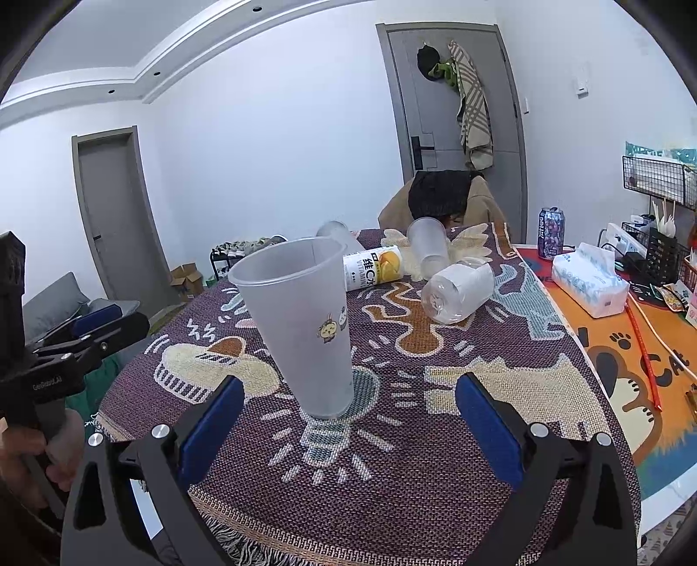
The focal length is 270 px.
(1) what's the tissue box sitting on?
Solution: an orange mat with cartoon animals
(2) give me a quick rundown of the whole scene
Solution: A table with a dark patterned cloth has an upright frosted cup in front, with more cups and containers lying on their sides behind it. Gripper jaws with blue pads come in at the bottom, and a cluttered desk is off to the right. The room has white walls and two grey doors, one with a hat and a scarf-like cloth hanging on it.
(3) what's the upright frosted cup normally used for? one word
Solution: Drinking
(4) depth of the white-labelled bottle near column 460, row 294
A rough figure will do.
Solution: 304 millimetres
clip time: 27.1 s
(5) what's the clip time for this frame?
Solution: The clip time is 27.1 s.
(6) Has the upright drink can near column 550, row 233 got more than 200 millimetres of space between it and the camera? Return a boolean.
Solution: True
